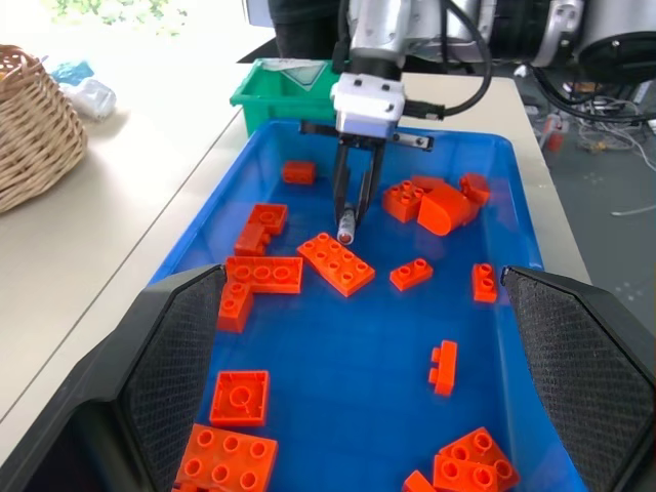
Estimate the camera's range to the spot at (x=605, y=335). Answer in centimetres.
6.4
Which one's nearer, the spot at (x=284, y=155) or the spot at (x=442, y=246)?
spot at (x=442, y=246)
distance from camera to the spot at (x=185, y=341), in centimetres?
7.4
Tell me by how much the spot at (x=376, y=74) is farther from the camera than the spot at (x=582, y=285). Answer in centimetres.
21.5
